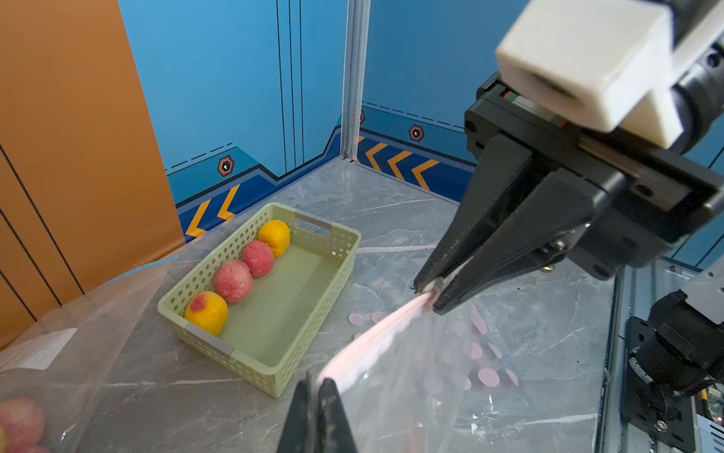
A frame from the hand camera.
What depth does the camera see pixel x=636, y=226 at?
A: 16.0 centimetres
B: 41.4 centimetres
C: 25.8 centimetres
A
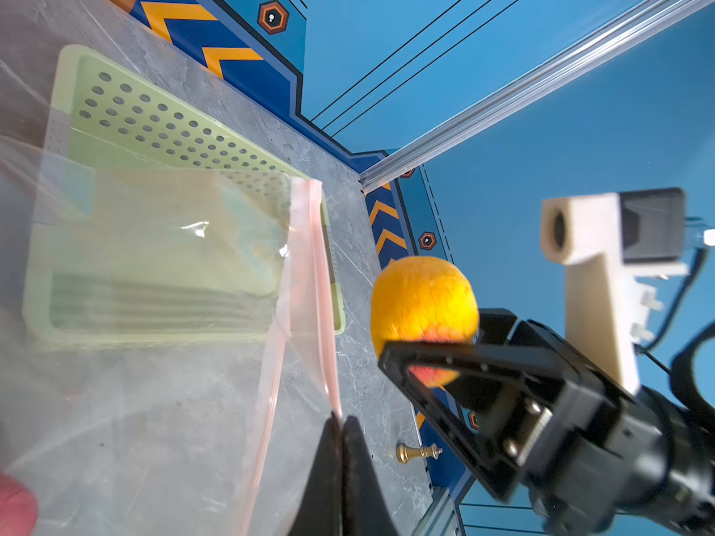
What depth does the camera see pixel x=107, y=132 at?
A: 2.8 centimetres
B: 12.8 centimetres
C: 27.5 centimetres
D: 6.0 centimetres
C
